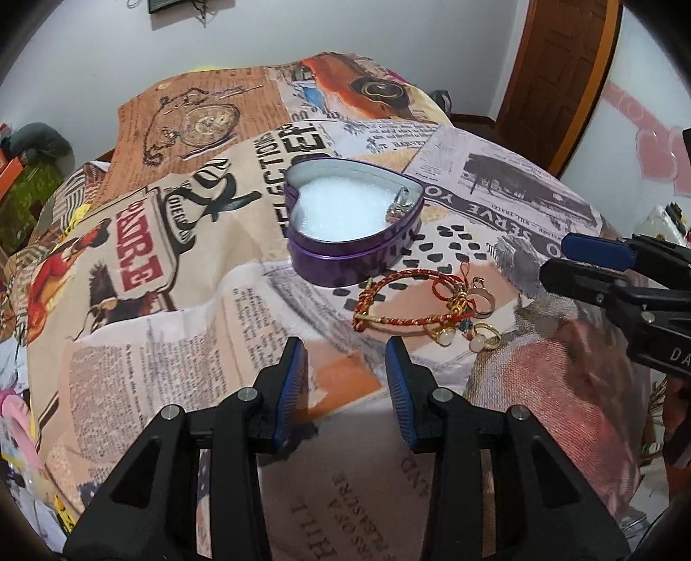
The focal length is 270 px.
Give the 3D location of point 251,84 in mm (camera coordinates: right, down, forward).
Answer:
(-226, -460, 473)

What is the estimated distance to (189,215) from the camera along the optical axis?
0.220m

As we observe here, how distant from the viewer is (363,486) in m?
0.079

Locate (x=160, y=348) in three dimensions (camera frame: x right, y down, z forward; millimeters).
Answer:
(-117, 44, 133)

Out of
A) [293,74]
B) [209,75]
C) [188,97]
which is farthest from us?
[293,74]

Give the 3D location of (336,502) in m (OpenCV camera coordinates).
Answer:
(-0.004, 0.088, 0.076)

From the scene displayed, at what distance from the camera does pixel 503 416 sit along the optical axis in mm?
63

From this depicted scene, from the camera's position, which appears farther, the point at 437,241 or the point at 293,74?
the point at 293,74

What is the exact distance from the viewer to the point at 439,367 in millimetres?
119

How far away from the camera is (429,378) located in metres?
0.084

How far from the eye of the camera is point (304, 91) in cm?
50.0

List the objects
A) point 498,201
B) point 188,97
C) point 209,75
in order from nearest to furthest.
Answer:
point 498,201
point 188,97
point 209,75

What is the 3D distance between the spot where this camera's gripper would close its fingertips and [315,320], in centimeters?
2.2

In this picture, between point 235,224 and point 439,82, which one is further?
point 439,82

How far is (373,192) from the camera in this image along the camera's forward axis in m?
0.183

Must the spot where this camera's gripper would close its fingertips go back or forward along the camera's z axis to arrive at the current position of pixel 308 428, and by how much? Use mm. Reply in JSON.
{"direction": "back", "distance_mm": 31}

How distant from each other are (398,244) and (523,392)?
11.4 cm

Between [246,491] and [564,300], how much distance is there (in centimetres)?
19.2

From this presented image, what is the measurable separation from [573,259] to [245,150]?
31.9cm

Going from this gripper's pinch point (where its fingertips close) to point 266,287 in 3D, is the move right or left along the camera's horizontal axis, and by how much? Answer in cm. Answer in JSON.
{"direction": "left", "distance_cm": 4.6}

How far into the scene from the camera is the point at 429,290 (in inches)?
6.22

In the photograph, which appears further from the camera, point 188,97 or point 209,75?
point 209,75

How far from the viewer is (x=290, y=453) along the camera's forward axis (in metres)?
0.090

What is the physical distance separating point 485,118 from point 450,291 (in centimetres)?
229.9

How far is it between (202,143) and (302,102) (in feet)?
0.697

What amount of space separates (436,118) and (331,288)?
611 millimetres

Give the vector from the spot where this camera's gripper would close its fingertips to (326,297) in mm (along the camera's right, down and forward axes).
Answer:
(-11, -24, 19)
